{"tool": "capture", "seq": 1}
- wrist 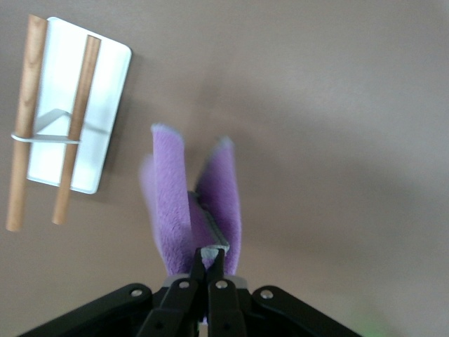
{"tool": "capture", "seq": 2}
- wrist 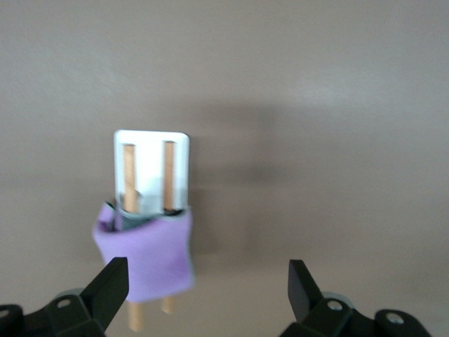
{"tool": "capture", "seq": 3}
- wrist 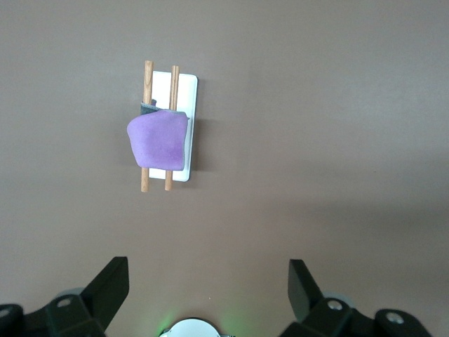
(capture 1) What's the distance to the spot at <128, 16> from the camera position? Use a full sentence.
The distance between the lens and the spot at <128, 16> is 0.365 m.
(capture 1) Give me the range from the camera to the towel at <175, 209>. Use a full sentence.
From the lens, the towel at <175, 209> is about 0.170 m away.
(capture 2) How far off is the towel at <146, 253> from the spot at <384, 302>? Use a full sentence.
The distance separating the spot at <384, 302> and the towel at <146, 253> is roughly 0.549 m.
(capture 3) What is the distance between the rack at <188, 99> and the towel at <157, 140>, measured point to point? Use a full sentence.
The segment joining the rack at <188, 99> and the towel at <157, 140> has a length of 0.154 m.
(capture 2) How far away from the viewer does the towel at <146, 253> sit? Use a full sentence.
Looking through the camera, the towel at <146, 253> is about 0.313 m away.
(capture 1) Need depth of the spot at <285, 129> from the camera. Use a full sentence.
The distance from the camera to the spot at <285, 129> is 0.471 m.
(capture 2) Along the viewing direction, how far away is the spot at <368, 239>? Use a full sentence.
From the lens, the spot at <368, 239> is about 0.536 m away.
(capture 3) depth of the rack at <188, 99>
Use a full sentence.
From where the picture was taken, the rack at <188, 99> is about 0.607 m away.
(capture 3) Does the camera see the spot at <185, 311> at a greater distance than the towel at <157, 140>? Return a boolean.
True
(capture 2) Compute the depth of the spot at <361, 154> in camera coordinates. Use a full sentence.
The estimated depth of the spot at <361, 154> from the camera is 0.486 m.
